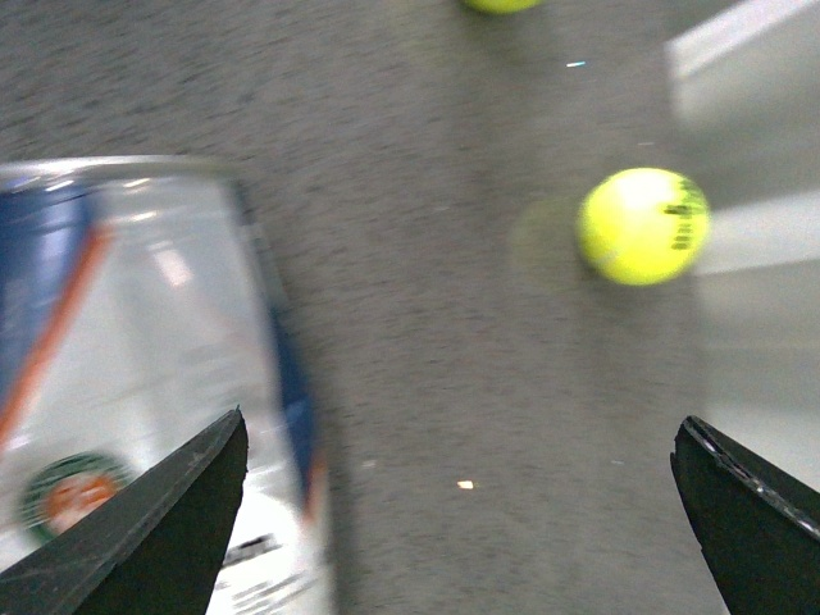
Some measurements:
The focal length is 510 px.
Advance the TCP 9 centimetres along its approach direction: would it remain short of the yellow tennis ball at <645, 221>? yes
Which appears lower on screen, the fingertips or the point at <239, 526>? In the image, the point at <239, 526> appears lower than the fingertips.
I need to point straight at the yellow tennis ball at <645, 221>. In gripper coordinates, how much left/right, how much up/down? Shift 11.9 centimetres right and 2.5 centimetres down.
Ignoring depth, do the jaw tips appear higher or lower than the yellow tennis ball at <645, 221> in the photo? In the photo, the jaw tips appear lower than the yellow tennis ball at <645, 221>.
